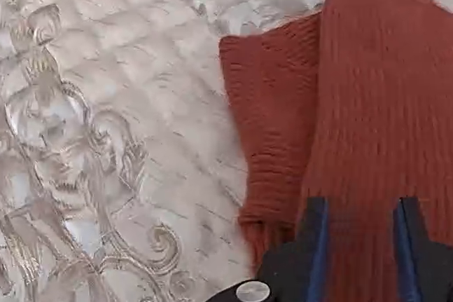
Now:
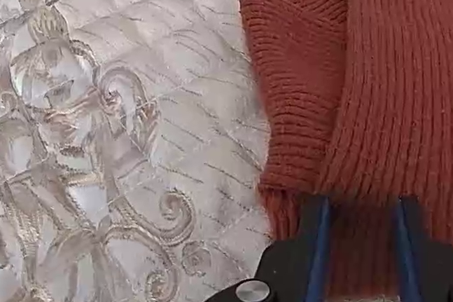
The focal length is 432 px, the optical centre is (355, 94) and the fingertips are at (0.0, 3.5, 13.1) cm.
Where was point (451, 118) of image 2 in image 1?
[416, 152]
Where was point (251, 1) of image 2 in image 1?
[229, 46]
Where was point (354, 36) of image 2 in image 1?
[326, 78]
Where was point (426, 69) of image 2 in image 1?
[394, 107]
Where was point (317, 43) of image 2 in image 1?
[290, 87]
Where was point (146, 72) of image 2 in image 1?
[133, 114]
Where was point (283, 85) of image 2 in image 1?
[259, 126]
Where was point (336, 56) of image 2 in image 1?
[308, 99]
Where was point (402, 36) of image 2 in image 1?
[372, 76]
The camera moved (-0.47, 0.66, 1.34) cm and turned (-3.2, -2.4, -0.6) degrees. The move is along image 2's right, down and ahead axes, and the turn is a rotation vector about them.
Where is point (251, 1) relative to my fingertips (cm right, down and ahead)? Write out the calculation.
Match in image 1: (229, 46)
Lens distortion: too large to triangulate
Estimated depth ≈ 17.1 cm
Right of the camera ≈ -4.3 cm
Down from the camera ≈ -3.8 cm
From the fingertips = (right, down, depth) − fingertips = (-4.3, -3.8, 17.1) − (0.0, 3.5, 13.1) = (-4.3, -7.3, 4.0) cm
Between the fingers? no
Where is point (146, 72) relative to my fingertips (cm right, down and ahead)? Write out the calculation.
Match in image 1: (133, 114)
Lens distortion: too large to triangulate
Estimated depth ≈ 15.0 cm
Right of the camera ≈ -7.9 cm
Down from the camera ≈ -0.8 cm
From the fingertips = (right, down, depth) − fingertips = (-7.9, -0.8, 15.0) − (0.0, 3.5, 13.1) = (-7.9, -4.3, 1.9) cm
Between the fingers? no
